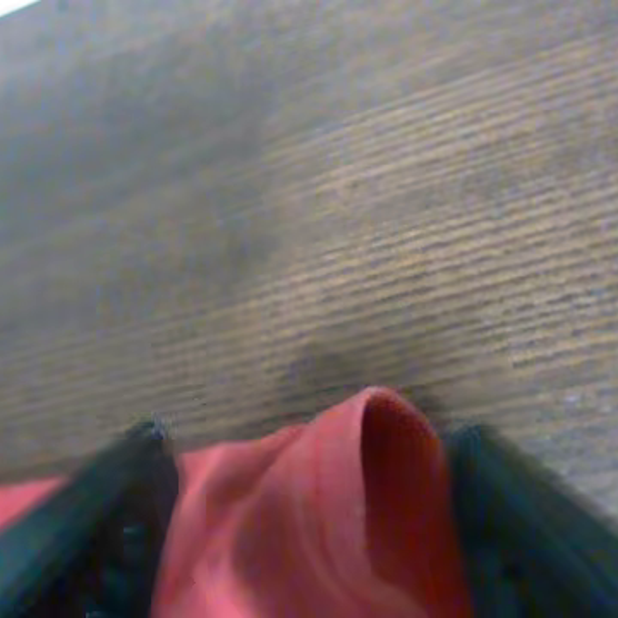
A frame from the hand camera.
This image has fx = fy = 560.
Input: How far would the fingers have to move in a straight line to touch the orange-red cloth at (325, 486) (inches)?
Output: 0.2
